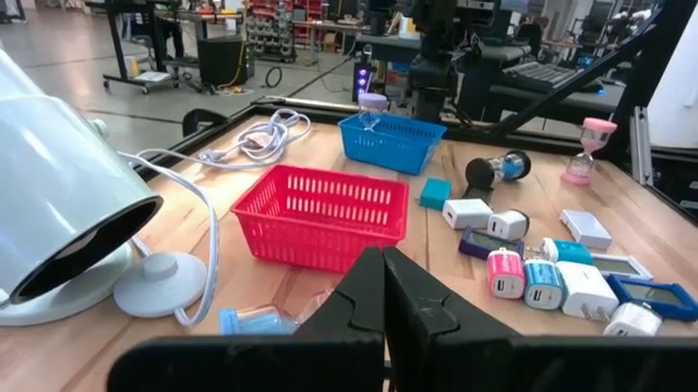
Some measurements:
### Need the camera-distance difference: the pink hourglass at (x=587, y=152) minus the spot at (x=217, y=354).
(A) 57 mm
(B) 119 mm
(C) 251 mm
(D) 527 mm
D

### Need the camera-distance difference: the spot at (x=221, y=15) minus the spot at (x=508, y=66).
(A) 3194 mm
(B) 2214 mm
(C) 4610 mm
(D) 1534 mm
A

### Need the camera-distance difference: the spot at (x=24, y=261) minus the spot at (x=676, y=351).
(A) 112 mm
(B) 78 mm
(C) 226 mm
(D) 159 mm
D

### Need the camera-distance difference: the spot at (x=558, y=29) minus the spot at (x=564, y=146).
(A) 16081 mm
(B) 34579 mm
(C) 3478 mm
(D) 7478 mm
C

### Q: distance between the pink hourglass at (x=587, y=152) and the spot at (x=676, y=351)?
(A) 965 mm
(B) 419 mm
(C) 636 mm
C

